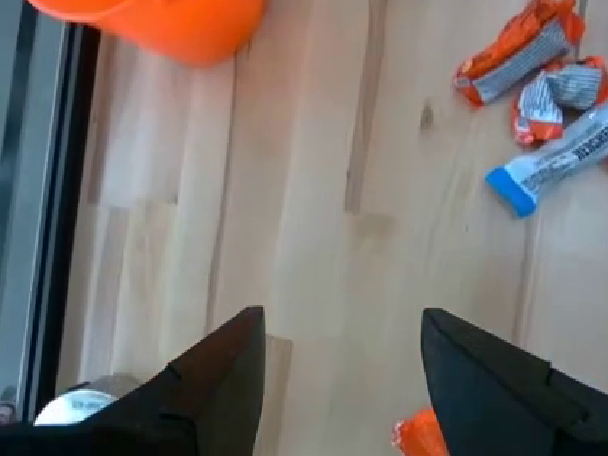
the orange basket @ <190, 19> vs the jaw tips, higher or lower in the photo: higher
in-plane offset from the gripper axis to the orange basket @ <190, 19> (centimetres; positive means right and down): (-7.9, -8.8)
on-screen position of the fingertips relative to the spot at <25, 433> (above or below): above
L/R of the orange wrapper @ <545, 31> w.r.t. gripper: right
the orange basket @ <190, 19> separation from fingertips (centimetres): 24.5
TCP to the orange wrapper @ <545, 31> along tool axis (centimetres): 19.8
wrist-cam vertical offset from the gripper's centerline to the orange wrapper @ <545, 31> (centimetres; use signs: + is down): -8.0
